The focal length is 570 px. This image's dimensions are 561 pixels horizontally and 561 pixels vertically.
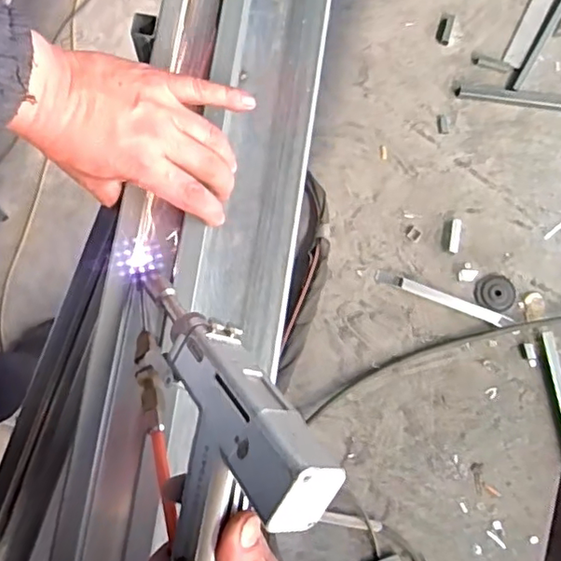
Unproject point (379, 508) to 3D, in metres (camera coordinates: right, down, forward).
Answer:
(0.221, 0.507, 1.283)

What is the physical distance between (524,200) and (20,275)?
121.9cm

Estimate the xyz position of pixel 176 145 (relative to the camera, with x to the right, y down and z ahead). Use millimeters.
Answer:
(-75, -97, 413)

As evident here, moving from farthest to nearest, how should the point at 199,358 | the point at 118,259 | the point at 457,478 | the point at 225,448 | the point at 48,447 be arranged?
the point at 457,478
the point at 48,447
the point at 118,259
the point at 199,358
the point at 225,448

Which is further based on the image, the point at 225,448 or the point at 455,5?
the point at 455,5

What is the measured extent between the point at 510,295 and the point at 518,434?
1.048 feet

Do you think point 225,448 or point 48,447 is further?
point 48,447

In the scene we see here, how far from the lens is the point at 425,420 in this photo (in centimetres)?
132.3

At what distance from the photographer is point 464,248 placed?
140.3 cm

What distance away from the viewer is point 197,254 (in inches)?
17.94

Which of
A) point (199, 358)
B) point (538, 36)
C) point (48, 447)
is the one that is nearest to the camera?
point (199, 358)

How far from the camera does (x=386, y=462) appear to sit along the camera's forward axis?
4.292 feet

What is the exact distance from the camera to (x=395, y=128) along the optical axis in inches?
56.73

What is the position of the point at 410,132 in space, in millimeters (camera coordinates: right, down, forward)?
(323, -368, 1442)

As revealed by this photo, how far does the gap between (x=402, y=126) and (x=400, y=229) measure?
0.862 feet

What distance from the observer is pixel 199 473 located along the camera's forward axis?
313 mm

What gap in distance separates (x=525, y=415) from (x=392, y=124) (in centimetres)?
76.0

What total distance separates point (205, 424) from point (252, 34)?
1.341 feet

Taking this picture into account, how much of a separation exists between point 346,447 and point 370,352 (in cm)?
22.3

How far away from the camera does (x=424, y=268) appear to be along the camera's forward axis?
4.519 ft

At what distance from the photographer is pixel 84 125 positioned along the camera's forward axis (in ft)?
1.276

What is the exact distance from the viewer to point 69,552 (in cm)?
40.9

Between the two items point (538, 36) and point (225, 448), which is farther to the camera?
point (538, 36)
